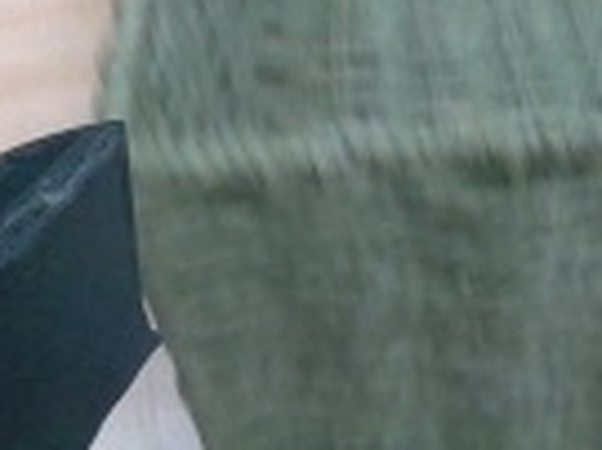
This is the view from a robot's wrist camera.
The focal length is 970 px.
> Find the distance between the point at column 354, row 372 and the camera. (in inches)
7.0 in
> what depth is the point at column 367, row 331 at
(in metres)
0.168 m
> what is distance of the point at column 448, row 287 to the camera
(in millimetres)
159 mm
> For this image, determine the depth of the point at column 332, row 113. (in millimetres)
304 mm
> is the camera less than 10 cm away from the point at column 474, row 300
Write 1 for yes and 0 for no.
0
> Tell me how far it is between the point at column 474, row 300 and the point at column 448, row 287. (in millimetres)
6 mm
